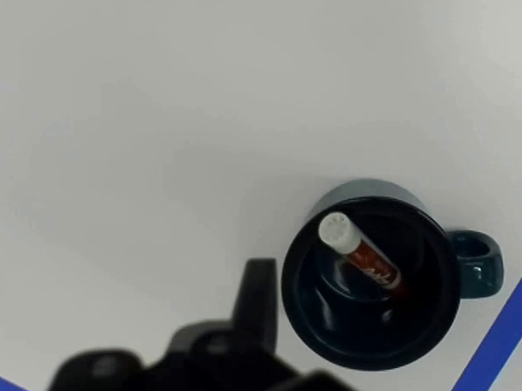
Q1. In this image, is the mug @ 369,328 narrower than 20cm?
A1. Yes.

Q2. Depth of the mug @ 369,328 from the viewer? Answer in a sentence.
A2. In camera coordinates, the mug @ 369,328 has a depth of 15.4in.

